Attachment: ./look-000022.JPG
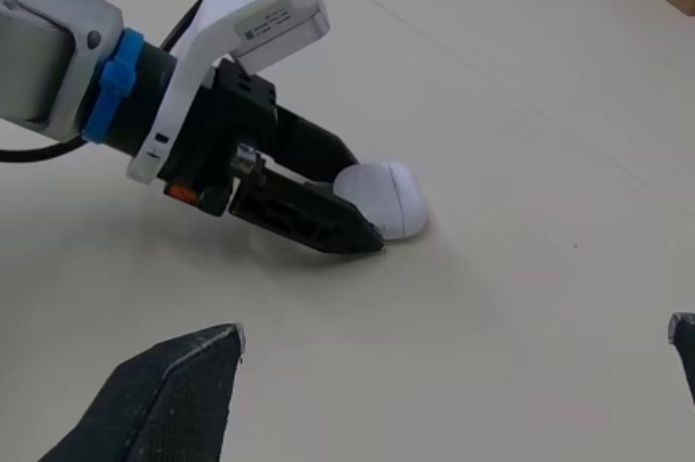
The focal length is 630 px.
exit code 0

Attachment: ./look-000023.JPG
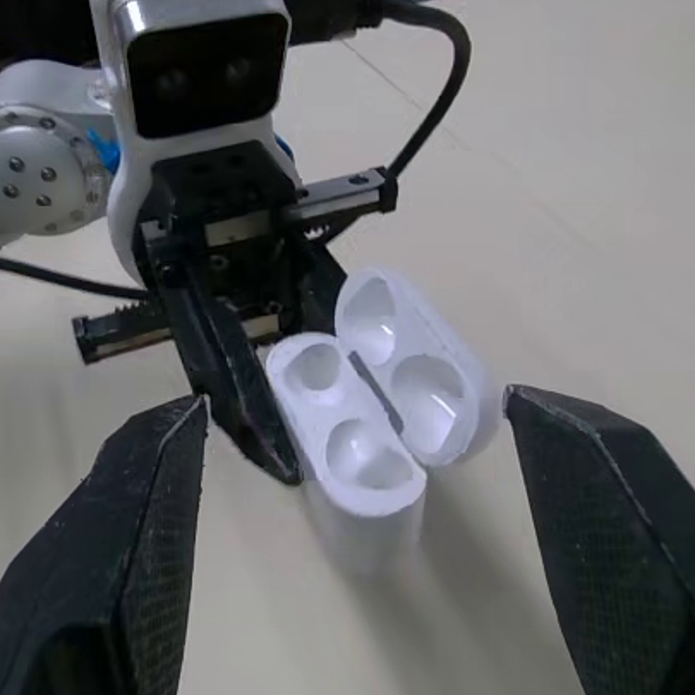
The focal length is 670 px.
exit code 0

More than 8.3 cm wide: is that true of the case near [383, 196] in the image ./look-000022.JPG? No
